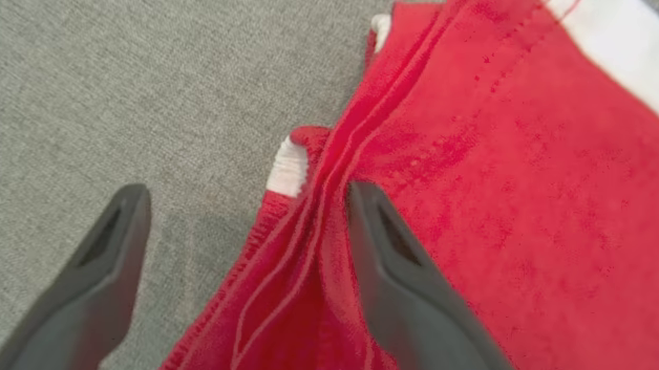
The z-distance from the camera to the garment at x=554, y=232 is 167 mm.
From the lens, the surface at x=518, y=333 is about 160 mm away.
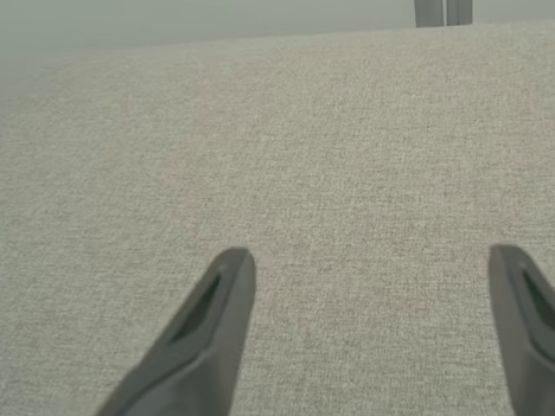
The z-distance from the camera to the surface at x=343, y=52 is 446 mm.
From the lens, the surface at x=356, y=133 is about 341 mm away.
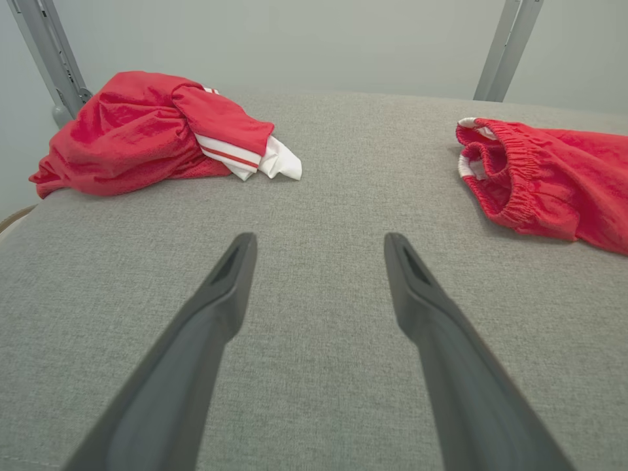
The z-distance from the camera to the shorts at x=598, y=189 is 232 mm.
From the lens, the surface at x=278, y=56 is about 711 mm away.
